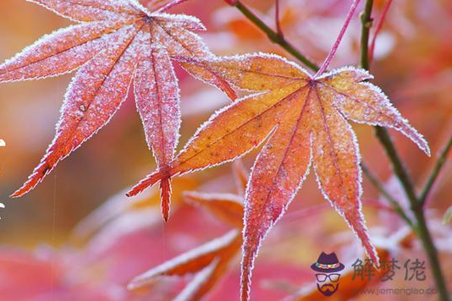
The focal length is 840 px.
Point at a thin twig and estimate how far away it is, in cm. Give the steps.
Position in the image: (386, 194)
Edge pixels: (361, 163), (412, 226)
Span in pixels = √((412 - 361)² + (226 - 163)²) = 81 px
Actual span ≈ 2.0 cm
Distance = focal length · actual span / span in pixels = 840 · 2.0 / 81 = 20.7 cm
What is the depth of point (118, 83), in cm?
17.2
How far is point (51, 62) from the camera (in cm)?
17.1
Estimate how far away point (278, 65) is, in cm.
16.8
